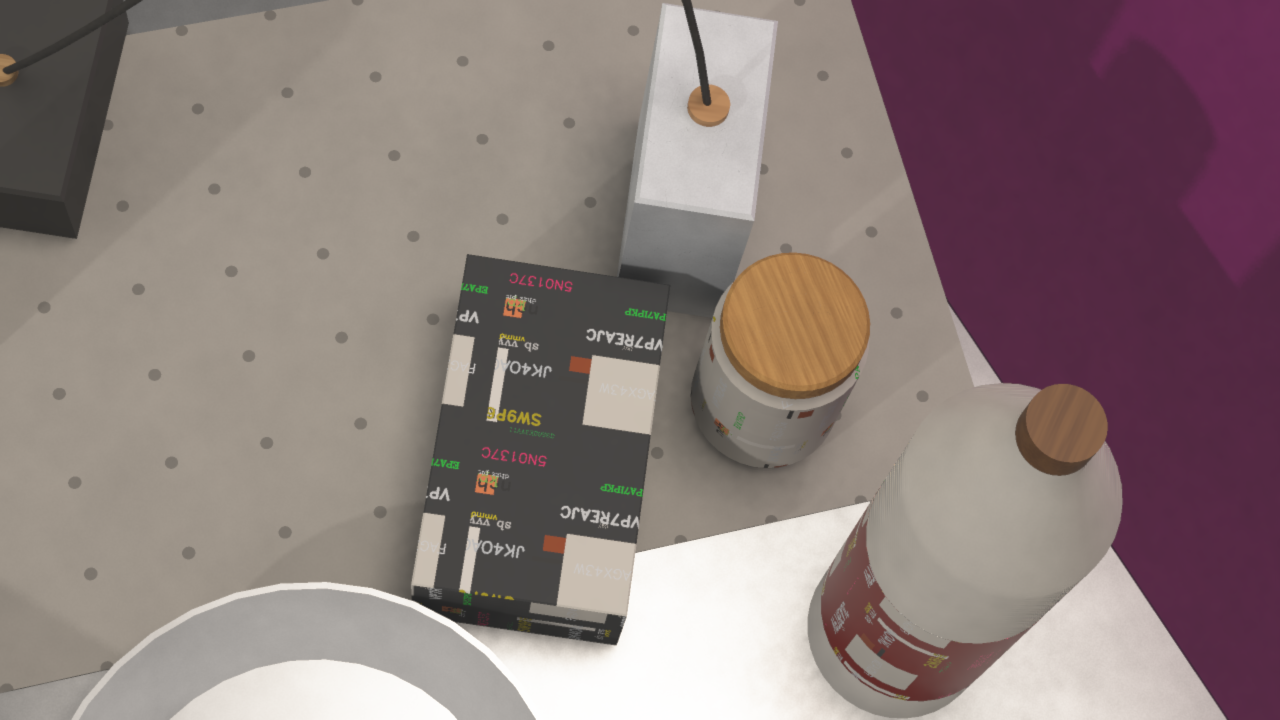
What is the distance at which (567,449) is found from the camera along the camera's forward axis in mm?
1045

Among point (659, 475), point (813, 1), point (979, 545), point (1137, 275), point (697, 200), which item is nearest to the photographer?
point (979, 545)

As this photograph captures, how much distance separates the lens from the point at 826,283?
3.377 ft

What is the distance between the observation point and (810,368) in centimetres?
101.4

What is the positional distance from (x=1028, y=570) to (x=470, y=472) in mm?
296

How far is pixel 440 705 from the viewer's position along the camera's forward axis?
105.4 cm

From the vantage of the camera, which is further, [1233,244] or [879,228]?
[1233,244]

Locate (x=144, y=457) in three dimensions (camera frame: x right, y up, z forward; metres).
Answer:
(-0.242, -0.048, 1.086)

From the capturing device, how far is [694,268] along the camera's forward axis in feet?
3.553

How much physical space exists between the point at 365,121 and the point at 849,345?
0.992 feet

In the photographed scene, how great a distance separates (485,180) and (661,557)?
0.721 ft

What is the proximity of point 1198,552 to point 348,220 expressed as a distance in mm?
653

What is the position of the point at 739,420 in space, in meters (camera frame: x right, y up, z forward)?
(0.047, -0.029, 1.059)

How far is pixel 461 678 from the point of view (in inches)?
40.91

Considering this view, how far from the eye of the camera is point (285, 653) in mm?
1052

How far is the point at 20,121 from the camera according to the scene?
1091 mm

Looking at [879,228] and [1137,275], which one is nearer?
[879,228]
